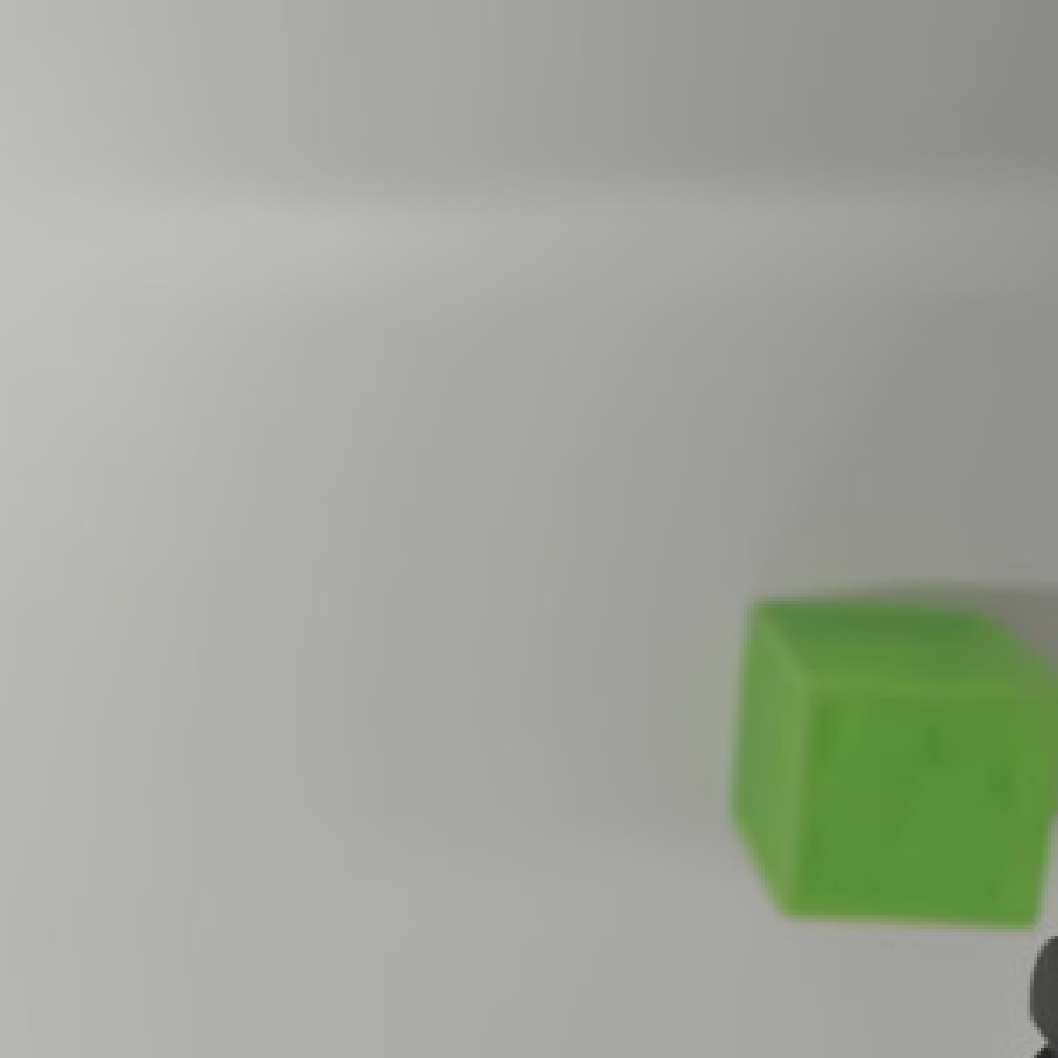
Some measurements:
To pick up the green cube @ (906, 731), how wide is it across? -> 0.071 m
Give me the depth of the green cube @ (906, 731). -> 0.367 m
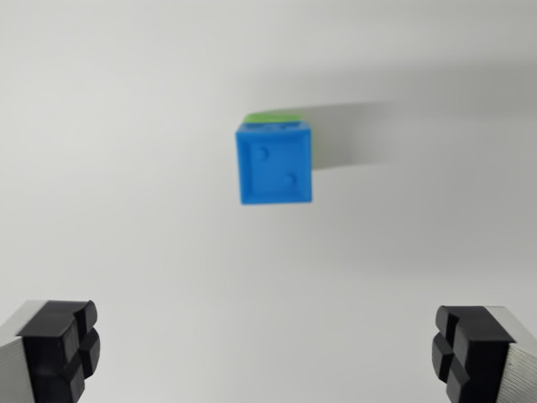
To pick up the blue cube @ (274, 150), how wide is it across? -> 0.052 m
Give me the depth of the blue cube @ (274, 150). -> 0.304 m
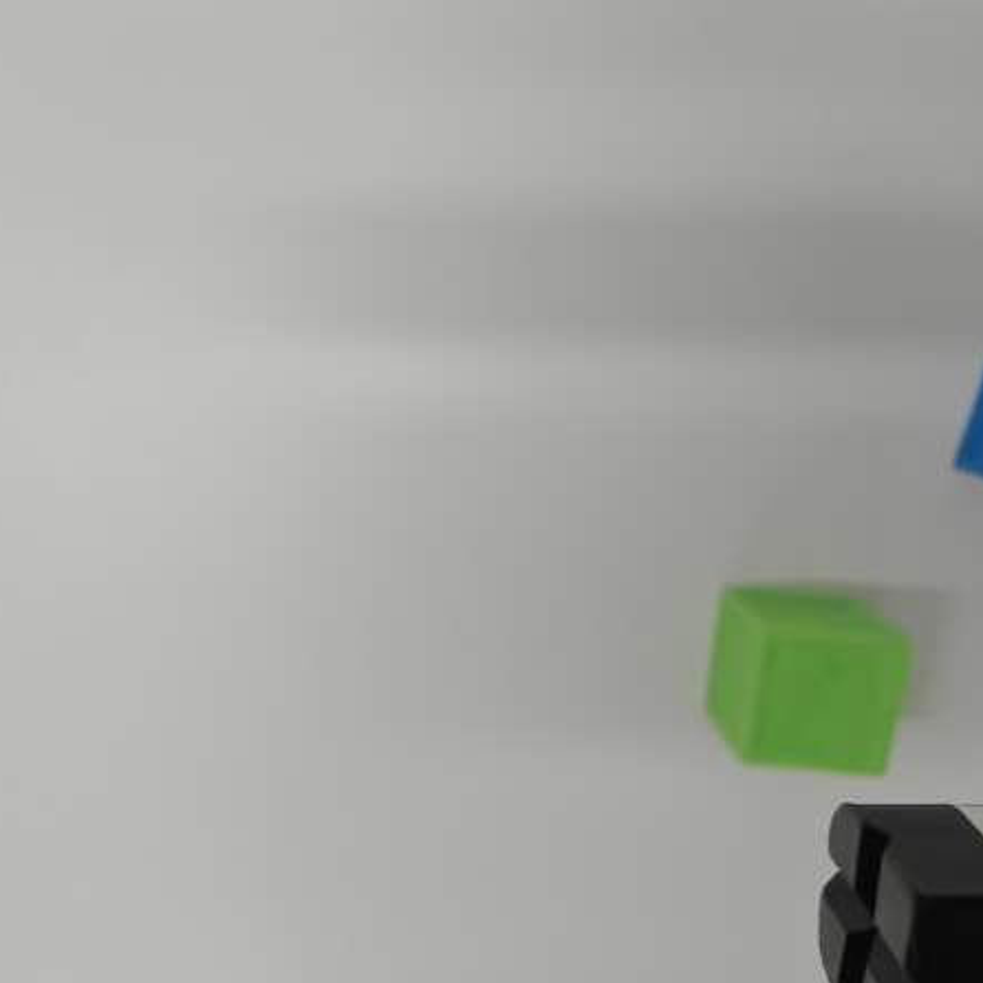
Give me the depth of the green cube @ (809, 662). -> 0.410 m
